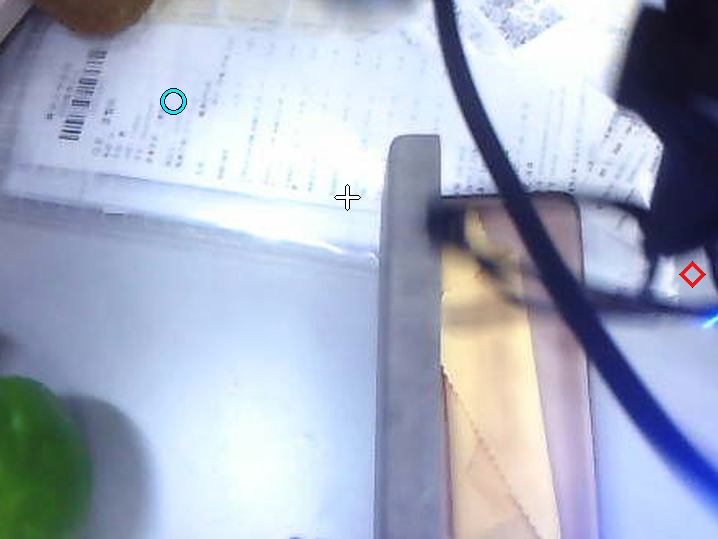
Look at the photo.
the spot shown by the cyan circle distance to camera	34 centimeters.
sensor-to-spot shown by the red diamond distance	29 centimeters.
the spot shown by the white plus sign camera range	32 centimeters.
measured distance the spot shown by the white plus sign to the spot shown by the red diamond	15 centimeters.
